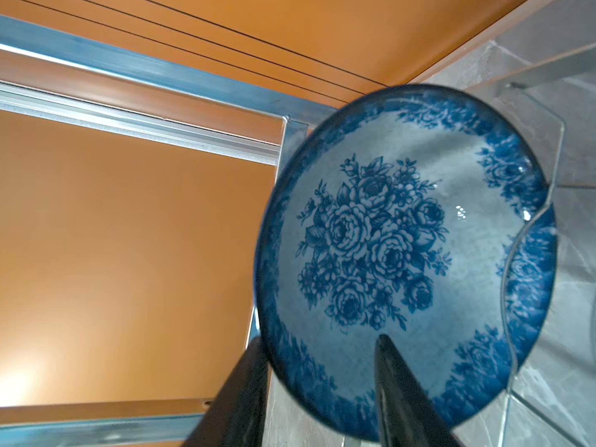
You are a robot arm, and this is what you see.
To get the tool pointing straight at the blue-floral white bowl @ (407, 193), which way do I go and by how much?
Needs 35 mm right and 33 mm up to point at the blue-floral white bowl @ (407, 193).
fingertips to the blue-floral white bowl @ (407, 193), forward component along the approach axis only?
About 45 mm along the axis.
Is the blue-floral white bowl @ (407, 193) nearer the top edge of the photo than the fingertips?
Yes.
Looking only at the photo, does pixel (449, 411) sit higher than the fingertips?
No.
